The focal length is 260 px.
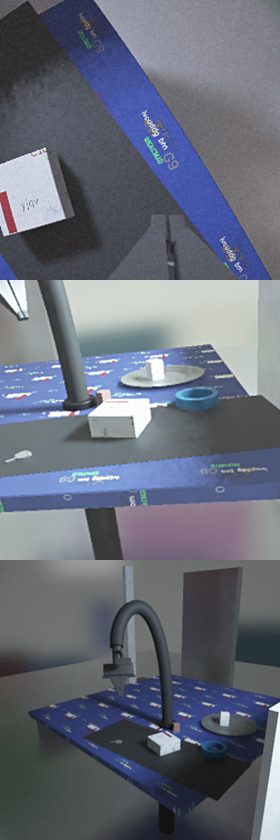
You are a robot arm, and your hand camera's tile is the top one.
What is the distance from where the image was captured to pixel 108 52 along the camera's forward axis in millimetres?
404

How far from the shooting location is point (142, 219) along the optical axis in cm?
35.4

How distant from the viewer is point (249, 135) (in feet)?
3.37

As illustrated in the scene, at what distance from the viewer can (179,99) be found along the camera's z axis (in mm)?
1058

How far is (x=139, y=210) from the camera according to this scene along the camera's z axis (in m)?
0.36

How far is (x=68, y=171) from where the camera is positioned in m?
0.37

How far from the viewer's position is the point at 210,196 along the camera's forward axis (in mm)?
359

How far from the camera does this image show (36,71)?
15.74 inches

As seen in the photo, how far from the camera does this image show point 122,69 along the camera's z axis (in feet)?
1.30
